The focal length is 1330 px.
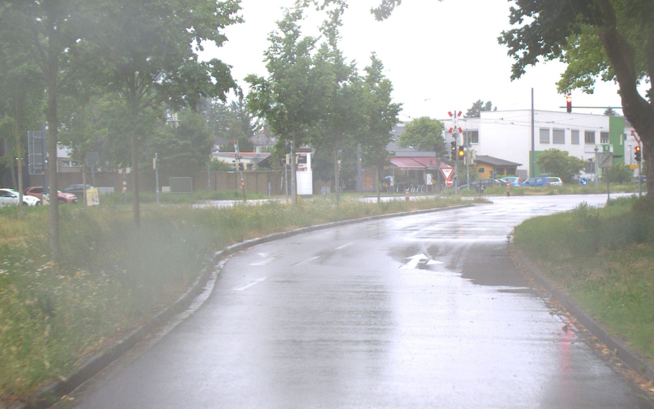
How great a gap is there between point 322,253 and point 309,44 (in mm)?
16953

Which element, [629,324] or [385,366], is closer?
[385,366]

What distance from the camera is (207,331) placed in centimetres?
1318

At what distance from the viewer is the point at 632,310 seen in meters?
14.2

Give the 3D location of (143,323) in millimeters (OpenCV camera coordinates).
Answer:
(-1754, 1130, 12702)

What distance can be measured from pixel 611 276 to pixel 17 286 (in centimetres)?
965

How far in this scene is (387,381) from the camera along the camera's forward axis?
10.2m

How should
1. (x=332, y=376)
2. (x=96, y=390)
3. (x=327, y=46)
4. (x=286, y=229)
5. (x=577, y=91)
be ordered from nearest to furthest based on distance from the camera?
(x=96, y=390), (x=332, y=376), (x=286, y=229), (x=327, y=46), (x=577, y=91)

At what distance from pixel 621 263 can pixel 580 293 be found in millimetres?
4090

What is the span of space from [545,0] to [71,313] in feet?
52.7

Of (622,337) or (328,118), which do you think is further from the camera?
(328,118)

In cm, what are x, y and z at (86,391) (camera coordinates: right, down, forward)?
(-171, 132, 946)

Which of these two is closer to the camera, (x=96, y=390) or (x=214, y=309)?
(x=96, y=390)

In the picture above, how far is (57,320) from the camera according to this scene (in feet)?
33.5

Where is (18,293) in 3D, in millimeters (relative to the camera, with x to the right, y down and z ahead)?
(-2728, 781, 11760)

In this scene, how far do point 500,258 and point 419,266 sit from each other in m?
3.60

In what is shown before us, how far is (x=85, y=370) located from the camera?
27.6ft

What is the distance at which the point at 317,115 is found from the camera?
1704 inches

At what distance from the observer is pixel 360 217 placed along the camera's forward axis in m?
46.4

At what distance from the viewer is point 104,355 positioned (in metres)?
10.2

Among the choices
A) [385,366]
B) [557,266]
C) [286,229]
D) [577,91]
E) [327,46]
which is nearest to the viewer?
[385,366]

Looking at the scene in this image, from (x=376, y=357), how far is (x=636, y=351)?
2180mm

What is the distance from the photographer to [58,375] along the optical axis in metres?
8.57
